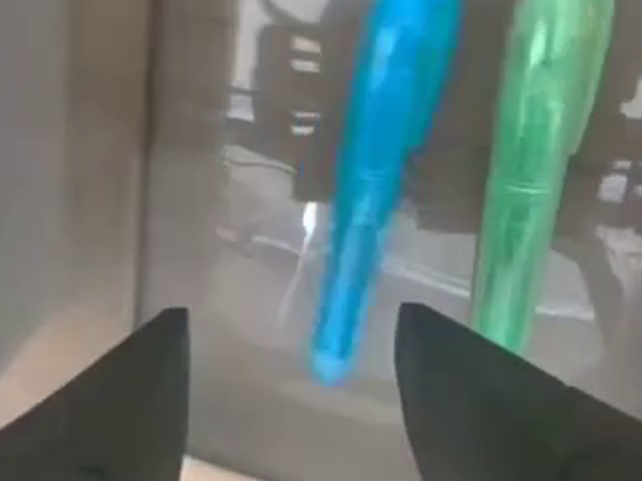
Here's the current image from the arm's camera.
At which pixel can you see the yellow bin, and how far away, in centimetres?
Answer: Not in the image
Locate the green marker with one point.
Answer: (540,139)
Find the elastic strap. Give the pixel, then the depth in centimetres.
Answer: Not in the image
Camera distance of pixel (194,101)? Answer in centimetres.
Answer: 14.0
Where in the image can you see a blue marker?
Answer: (379,157)
